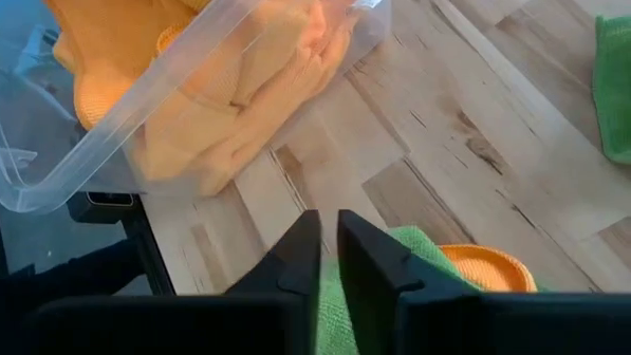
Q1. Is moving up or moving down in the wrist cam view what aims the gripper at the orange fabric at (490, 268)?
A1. down

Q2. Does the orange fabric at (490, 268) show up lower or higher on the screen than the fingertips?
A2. lower

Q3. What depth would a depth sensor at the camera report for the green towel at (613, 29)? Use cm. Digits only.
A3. 19.6

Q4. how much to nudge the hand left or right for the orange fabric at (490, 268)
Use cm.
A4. 9.8 right

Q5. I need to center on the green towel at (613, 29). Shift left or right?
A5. right

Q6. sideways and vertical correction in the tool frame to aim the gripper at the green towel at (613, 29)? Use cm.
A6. 16.9 right / 6.0 up

